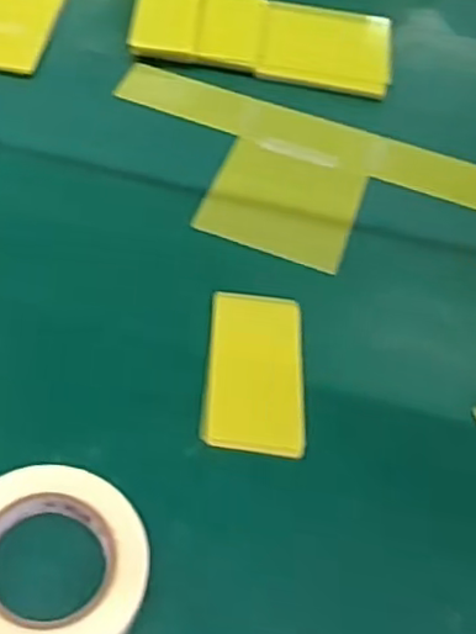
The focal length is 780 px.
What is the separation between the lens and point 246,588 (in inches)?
20.13

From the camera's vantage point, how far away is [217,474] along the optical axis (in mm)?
551

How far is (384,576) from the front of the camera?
1.733ft

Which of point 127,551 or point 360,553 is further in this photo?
point 360,553

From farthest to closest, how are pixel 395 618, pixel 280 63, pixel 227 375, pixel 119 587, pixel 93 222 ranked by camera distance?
1. pixel 280 63
2. pixel 93 222
3. pixel 227 375
4. pixel 395 618
5. pixel 119 587

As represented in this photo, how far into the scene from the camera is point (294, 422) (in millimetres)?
581

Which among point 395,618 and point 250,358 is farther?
point 250,358

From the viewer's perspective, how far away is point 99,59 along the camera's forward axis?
81.7 centimetres

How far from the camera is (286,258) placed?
2.284 feet

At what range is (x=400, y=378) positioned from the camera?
63.5 cm

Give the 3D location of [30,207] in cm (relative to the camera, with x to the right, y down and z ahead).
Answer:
(-19.4, -10.2, 70.1)

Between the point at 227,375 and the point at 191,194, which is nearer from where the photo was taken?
the point at 227,375

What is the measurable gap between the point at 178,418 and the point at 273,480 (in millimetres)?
80

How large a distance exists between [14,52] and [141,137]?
187 mm

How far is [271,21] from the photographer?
889mm

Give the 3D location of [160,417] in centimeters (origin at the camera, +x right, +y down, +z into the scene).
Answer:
(-5.8, 7.4, 57.5)

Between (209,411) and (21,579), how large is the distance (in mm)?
178

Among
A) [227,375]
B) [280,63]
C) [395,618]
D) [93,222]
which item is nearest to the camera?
[395,618]

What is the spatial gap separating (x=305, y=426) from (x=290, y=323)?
91 mm

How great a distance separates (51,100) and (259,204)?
24.8 centimetres

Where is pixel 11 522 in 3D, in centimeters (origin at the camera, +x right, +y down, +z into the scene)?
(-14.4, 13.0, 48.7)

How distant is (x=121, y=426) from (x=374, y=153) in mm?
375

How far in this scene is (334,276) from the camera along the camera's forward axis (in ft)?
2.27
